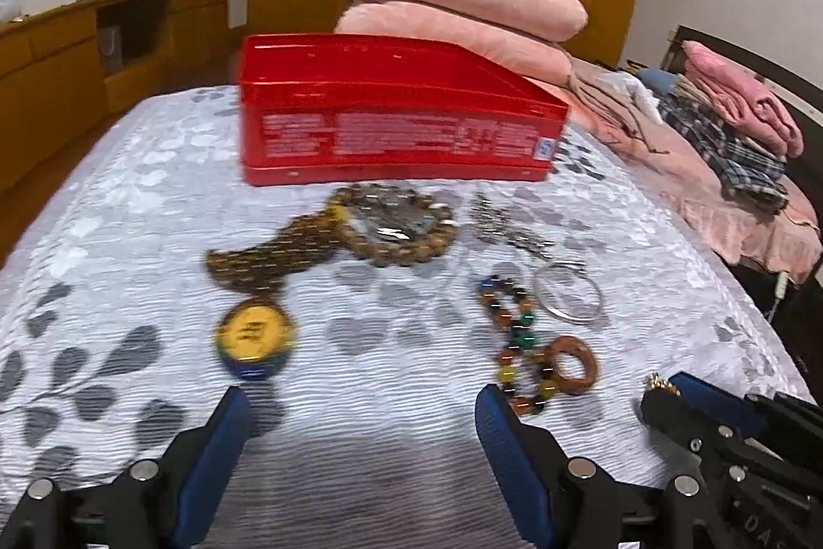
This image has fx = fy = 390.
The real width of the yellow round pendant at x=255, y=336 is roughly 3.1 centimeters.
Between the yellow round pendant at x=255, y=336 and the red tin box at x=395, y=121, the greater distance from the camera belongs to the red tin box.
The distance from the red tin box at x=395, y=121 to the grey leaf-patterned bedspread at x=120, y=248 is 18.0 centimeters.
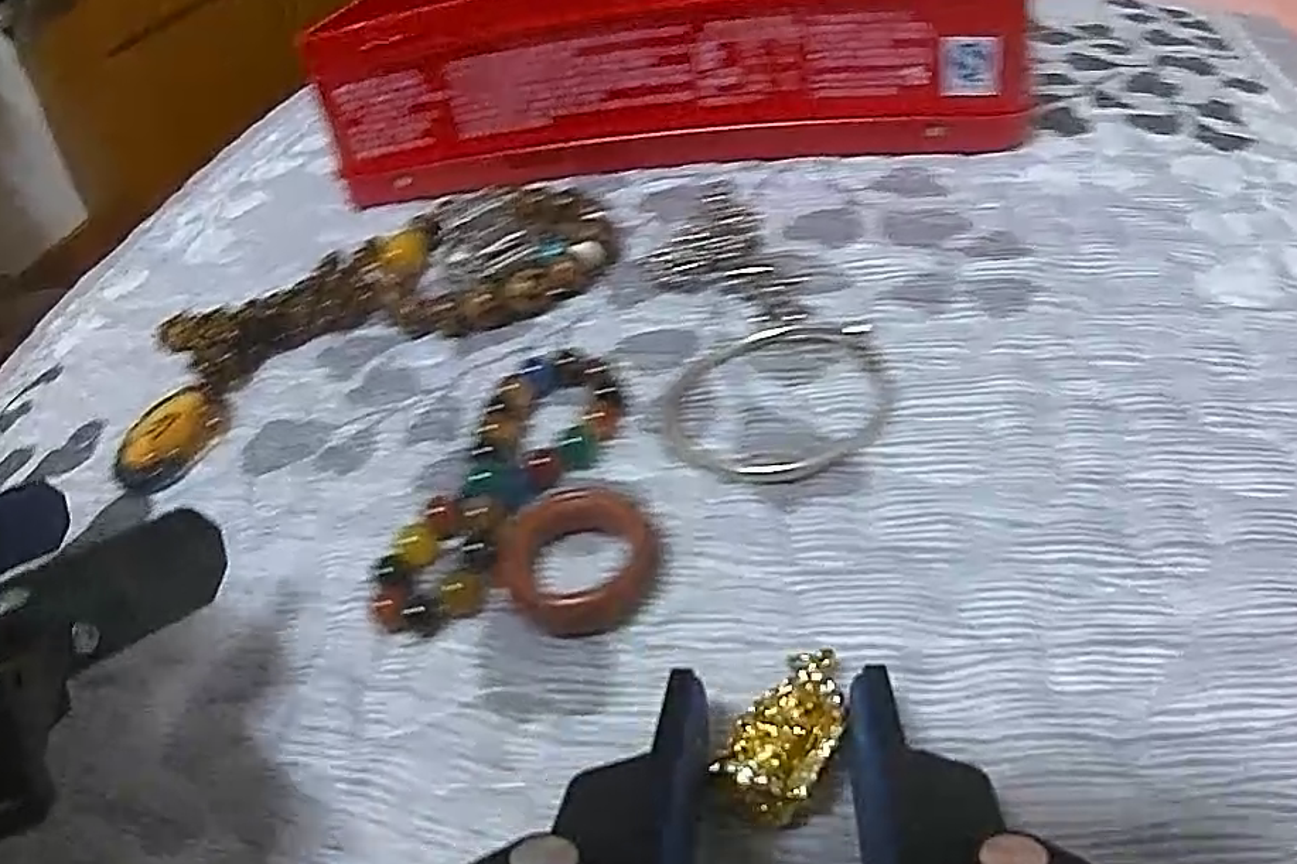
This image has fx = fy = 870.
The real width of the gold pendant at x=782, y=762 is roughly 1.4 centimeters.
